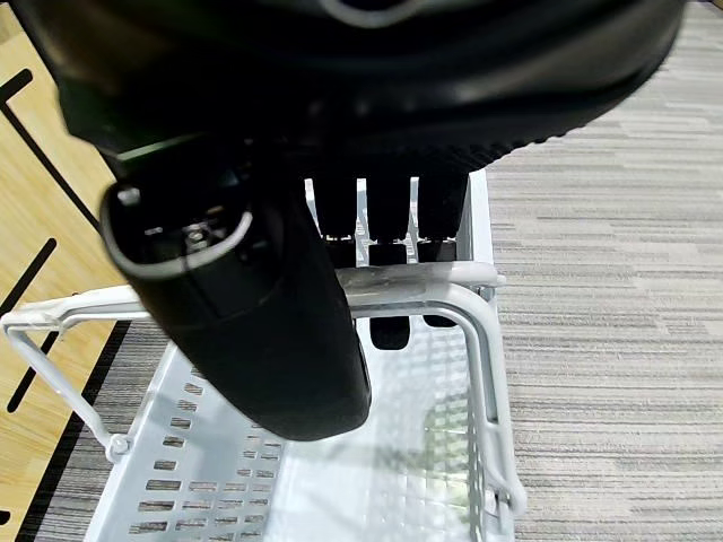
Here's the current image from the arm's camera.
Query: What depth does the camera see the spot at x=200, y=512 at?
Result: around 27.6cm
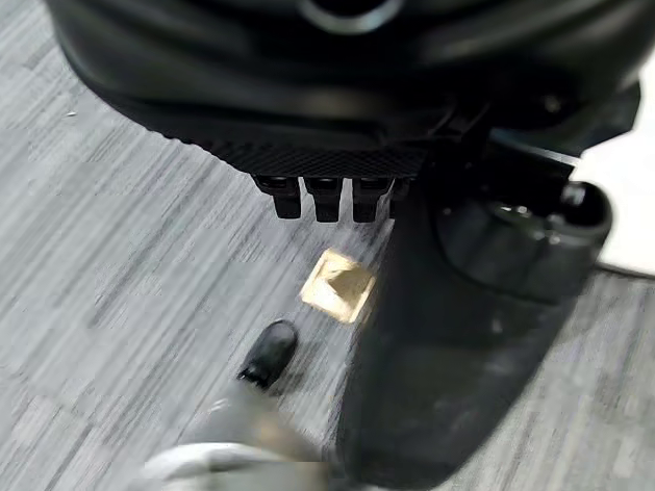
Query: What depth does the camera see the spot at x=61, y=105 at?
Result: around 68.7cm
